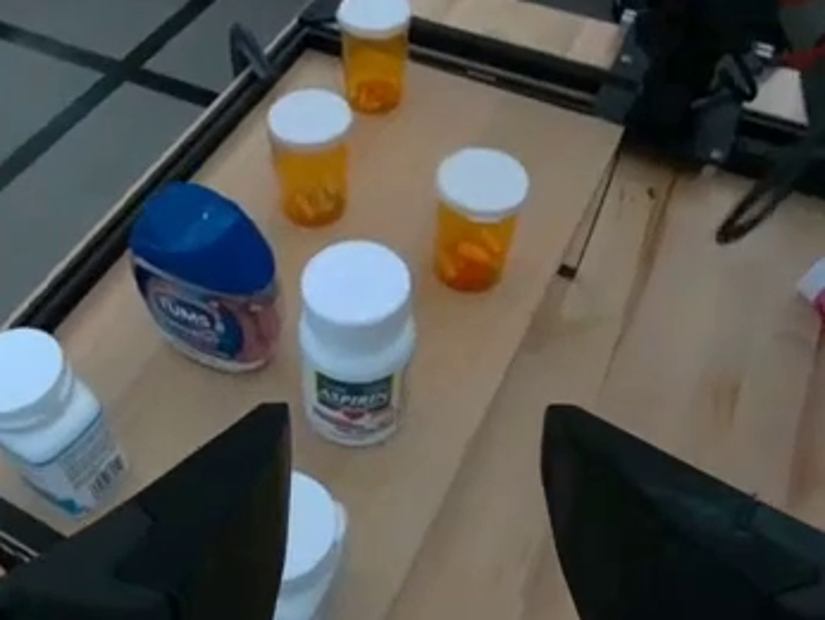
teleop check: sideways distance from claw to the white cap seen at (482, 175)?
For the white cap seen at (482, 175): 5.0 centimeters right.
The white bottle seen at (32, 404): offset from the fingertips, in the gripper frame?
The TCP reaches the white bottle seen at (32, 404) after a tool-frame translation of 13.1 centimeters left, 7.4 centimeters down and 15.9 centimeters forward.
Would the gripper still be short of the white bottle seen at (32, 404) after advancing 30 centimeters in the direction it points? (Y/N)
N
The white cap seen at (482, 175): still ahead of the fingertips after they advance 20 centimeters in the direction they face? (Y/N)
Y
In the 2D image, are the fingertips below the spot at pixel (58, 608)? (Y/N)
N.
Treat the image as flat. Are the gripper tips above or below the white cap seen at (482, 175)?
The gripper tips appear below the white cap seen at (482, 175) in the image.
